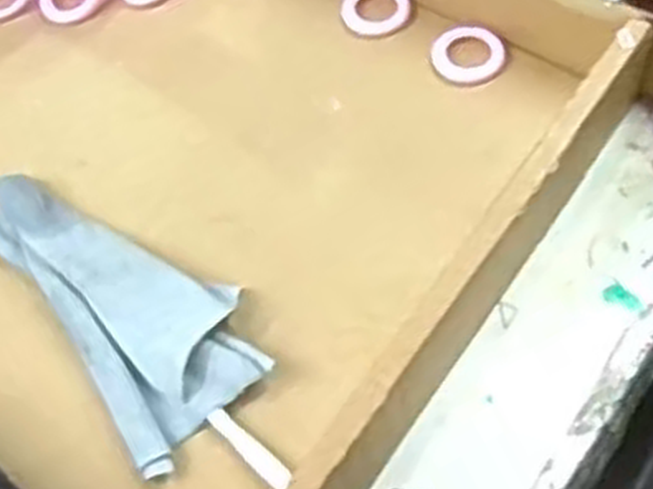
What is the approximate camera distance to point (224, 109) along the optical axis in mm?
537

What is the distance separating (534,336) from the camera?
0.47m

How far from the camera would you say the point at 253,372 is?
1.469 feet

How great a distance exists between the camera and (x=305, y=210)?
50.2 centimetres

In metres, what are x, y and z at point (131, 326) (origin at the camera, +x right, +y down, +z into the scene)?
(-0.086, 0.035, 0.468)

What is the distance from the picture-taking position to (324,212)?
501 mm

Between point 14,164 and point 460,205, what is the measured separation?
23.1cm

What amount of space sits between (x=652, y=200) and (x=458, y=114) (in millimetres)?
102

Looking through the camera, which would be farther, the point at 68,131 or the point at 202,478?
the point at 68,131

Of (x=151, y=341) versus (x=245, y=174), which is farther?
(x=245, y=174)

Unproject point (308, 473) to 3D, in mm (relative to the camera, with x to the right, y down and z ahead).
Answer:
(-6, 81, 387)

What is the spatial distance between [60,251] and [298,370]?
0.410ft

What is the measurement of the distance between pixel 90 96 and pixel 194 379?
0.18 meters

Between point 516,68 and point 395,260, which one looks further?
point 516,68

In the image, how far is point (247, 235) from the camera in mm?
497

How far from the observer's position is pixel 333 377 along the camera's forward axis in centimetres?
45.6

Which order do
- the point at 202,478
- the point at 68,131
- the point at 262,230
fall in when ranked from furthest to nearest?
1. the point at 68,131
2. the point at 262,230
3. the point at 202,478

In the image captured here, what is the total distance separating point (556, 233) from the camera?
487mm

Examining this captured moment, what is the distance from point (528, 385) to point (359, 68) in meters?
0.19

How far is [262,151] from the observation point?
52.1 cm

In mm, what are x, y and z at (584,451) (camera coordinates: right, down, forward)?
(105, 83, 437)

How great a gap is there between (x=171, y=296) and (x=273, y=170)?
0.284 ft

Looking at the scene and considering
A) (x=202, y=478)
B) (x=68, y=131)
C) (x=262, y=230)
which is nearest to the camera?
(x=202, y=478)
